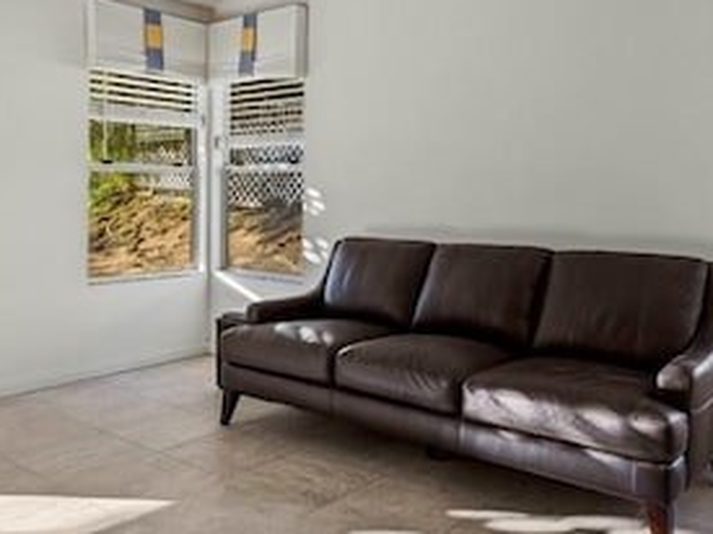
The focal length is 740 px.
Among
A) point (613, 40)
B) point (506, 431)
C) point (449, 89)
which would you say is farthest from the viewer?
point (449, 89)

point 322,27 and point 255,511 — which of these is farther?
point 322,27

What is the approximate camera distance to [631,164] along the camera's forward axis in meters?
3.42

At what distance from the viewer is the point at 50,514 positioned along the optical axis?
2.83 m

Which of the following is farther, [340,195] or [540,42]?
[340,195]

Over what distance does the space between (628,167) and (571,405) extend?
1355mm

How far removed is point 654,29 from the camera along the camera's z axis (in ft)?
10.8

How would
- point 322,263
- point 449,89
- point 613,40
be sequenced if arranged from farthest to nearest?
point 322,263 > point 449,89 > point 613,40

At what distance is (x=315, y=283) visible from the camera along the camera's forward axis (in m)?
4.82

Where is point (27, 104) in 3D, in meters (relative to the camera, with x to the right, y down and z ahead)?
(-1.90, -0.95, 4.27)

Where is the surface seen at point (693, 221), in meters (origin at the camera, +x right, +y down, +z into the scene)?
(1.49, -0.21, 3.27)

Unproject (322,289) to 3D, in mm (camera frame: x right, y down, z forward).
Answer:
(-185, 106, 4192)

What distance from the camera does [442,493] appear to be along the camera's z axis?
9.96 ft

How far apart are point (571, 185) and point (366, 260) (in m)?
1.16

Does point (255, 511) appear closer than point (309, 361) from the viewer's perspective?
Yes

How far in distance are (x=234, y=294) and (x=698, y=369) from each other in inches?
135

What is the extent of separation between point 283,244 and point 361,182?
0.86 m

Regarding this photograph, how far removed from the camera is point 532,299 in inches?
136

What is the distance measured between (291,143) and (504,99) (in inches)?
64.2

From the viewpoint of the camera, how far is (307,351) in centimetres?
345

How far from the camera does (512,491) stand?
305 cm

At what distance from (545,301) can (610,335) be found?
1.16ft

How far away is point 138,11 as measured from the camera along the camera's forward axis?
4.65 metres
